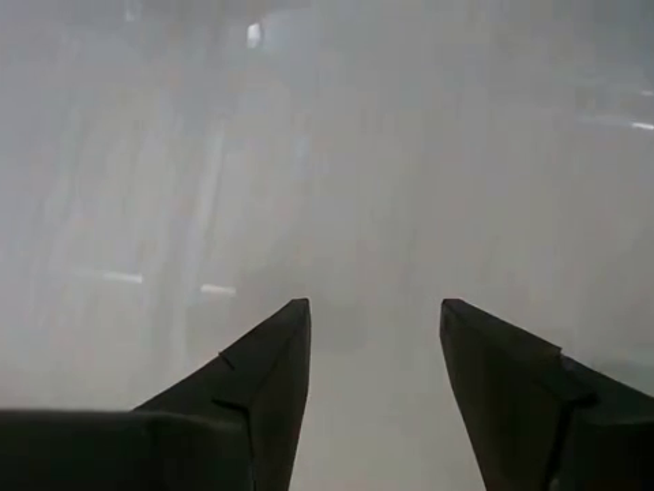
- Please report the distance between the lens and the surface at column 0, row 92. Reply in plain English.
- 24.2cm.
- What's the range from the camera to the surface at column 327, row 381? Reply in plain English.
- Roughly 25.1cm from the viewpoint.
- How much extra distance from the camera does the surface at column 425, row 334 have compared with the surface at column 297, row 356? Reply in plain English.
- Roughly 17.7cm farther from the camera.
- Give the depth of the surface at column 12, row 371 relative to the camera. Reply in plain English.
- It's roughly 22.9cm from the lens.
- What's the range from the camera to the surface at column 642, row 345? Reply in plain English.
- It's 28.0cm away.
